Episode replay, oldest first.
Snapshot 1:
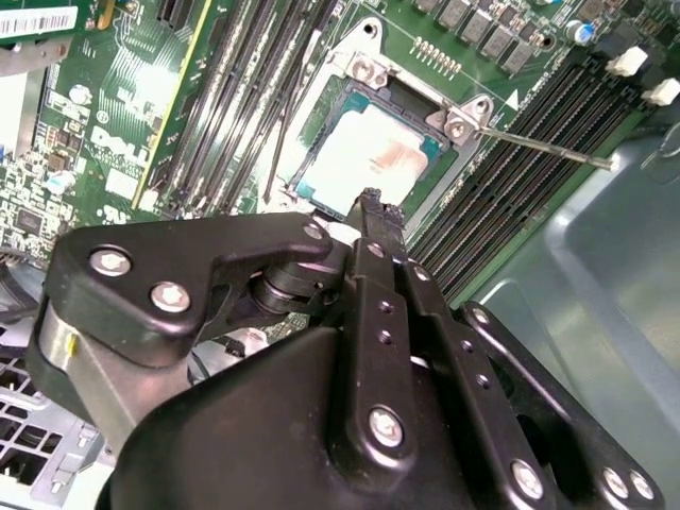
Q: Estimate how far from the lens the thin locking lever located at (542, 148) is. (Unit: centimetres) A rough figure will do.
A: 14
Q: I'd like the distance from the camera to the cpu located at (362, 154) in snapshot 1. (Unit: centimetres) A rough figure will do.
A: 18
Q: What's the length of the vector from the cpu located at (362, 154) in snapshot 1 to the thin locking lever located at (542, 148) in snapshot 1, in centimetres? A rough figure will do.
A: 7
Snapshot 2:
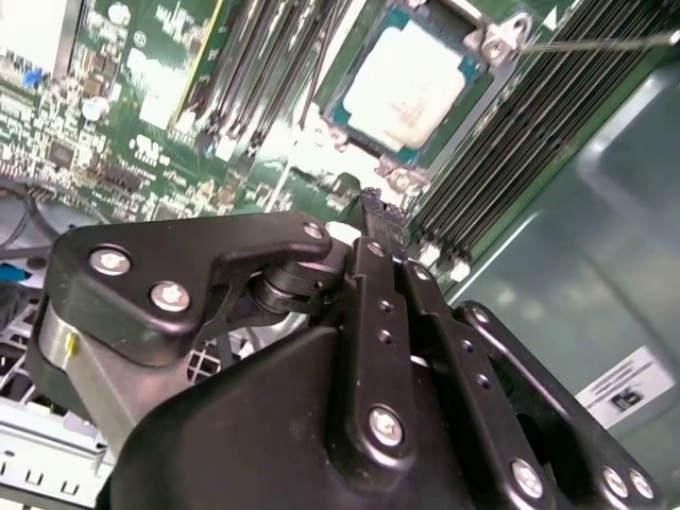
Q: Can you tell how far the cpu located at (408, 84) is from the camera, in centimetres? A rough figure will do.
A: 18
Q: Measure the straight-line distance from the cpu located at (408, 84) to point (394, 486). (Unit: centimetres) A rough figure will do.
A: 16
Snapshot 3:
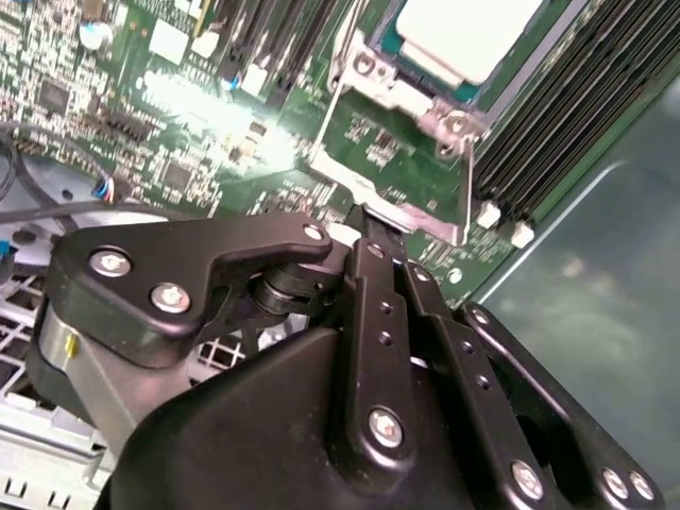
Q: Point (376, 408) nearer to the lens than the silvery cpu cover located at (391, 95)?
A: yes
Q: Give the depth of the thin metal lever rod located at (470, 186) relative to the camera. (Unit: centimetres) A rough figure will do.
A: 19
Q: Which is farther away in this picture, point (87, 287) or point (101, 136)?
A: point (101, 136)
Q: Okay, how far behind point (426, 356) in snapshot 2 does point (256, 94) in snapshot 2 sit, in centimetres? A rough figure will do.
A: 9
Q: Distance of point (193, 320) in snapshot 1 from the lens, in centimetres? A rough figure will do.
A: 7
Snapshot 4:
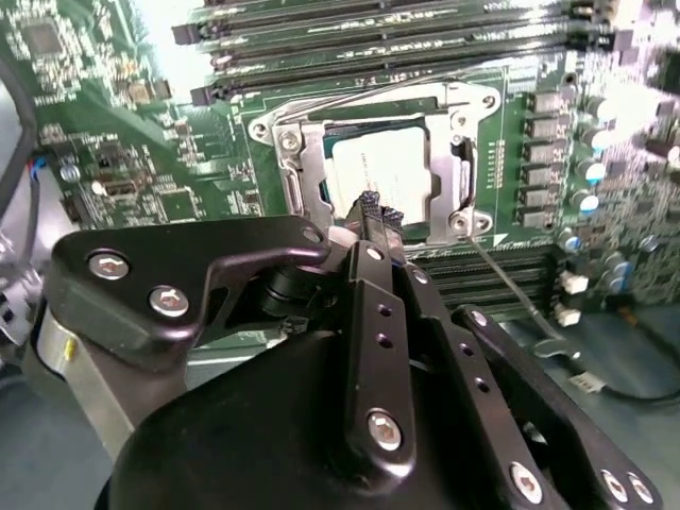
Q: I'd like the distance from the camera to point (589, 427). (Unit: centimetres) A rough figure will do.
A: 9
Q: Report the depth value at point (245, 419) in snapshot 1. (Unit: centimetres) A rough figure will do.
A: 6
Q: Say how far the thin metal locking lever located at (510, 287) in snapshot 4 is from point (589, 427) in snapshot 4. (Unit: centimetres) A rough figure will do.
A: 13
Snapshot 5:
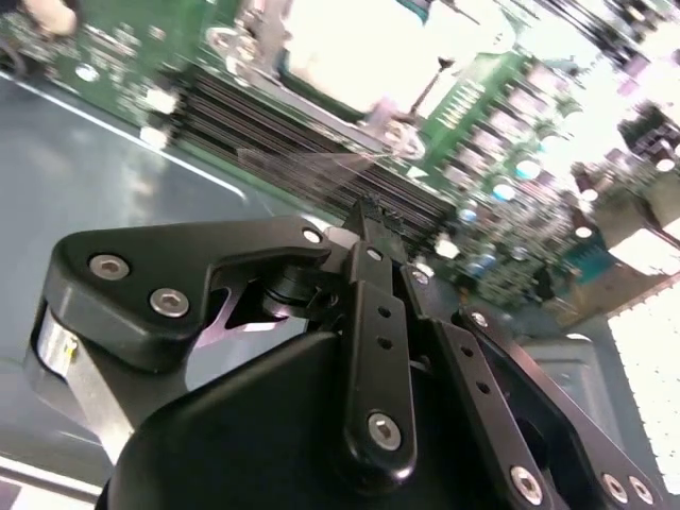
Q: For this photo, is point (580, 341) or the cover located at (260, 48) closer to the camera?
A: cover located at (260, 48)
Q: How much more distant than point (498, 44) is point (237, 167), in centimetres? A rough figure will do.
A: 6
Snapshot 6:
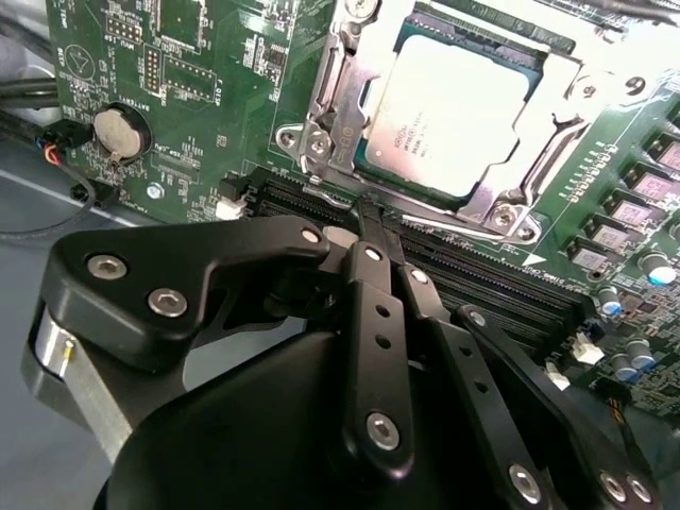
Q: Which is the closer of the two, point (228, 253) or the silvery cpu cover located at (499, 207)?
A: point (228, 253)
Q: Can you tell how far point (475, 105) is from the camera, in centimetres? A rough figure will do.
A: 13
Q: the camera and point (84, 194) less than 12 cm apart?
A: no
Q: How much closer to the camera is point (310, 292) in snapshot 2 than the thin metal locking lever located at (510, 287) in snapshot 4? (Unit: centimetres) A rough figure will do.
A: 10
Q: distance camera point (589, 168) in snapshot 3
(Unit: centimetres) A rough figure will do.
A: 19
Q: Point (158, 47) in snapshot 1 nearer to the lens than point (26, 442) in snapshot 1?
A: yes
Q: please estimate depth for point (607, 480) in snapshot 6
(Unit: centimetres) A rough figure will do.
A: 8
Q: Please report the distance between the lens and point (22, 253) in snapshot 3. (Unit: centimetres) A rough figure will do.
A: 22
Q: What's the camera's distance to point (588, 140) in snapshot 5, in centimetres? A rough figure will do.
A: 18
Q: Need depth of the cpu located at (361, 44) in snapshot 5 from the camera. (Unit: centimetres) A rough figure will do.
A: 16
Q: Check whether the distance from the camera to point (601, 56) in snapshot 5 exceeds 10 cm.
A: yes
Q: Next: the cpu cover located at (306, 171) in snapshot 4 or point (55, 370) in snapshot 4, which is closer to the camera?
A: point (55, 370) in snapshot 4
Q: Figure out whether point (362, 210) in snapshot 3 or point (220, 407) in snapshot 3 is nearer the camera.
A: point (220, 407) in snapshot 3
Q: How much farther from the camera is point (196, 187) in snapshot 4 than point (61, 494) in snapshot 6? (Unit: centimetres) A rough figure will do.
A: 8
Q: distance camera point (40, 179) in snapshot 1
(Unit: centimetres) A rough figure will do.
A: 20
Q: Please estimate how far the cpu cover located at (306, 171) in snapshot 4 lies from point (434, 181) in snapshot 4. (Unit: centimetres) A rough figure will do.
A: 5
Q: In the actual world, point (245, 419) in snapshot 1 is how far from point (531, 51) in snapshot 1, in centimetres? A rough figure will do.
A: 17
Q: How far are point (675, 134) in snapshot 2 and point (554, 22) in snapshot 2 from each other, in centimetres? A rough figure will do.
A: 7
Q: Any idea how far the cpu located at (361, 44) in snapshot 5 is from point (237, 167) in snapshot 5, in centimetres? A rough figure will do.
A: 9
